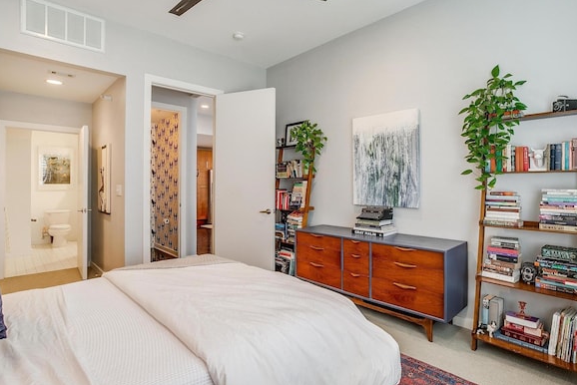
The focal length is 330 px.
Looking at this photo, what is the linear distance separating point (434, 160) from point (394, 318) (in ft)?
4.61

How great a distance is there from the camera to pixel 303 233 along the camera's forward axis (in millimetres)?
3291

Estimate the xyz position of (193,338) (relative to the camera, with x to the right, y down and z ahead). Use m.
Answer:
(-0.34, 0.52, 1.21)

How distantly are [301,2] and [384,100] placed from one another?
3.70ft

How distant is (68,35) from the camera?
289cm

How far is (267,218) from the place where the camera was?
372 cm

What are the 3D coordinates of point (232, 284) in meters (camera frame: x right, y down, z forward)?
(-0.30, 0.50, 1.82)

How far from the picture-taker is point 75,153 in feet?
22.9

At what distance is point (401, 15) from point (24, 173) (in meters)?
6.44

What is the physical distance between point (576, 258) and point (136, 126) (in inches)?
145

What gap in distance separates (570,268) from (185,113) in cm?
441

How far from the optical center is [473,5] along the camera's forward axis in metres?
2.51

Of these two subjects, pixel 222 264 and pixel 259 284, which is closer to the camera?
pixel 259 284

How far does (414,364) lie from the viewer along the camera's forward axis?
213 centimetres

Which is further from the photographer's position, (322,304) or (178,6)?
(178,6)

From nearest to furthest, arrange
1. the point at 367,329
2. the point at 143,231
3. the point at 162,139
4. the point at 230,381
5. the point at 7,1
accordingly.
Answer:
the point at 230,381 < the point at 367,329 < the point at 7,1 < the point at 143,231 < the point at 162,139

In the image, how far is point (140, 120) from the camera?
11.0 ft

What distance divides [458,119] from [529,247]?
3.54 feet

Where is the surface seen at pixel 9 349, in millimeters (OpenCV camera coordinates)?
(-976, 550, 1212)

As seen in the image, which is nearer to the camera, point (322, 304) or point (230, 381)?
point (230, 381)

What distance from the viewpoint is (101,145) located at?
4.49 meters

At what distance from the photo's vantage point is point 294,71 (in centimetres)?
401

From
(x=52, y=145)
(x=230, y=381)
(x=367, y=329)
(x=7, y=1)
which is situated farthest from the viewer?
(x=52, y=145)
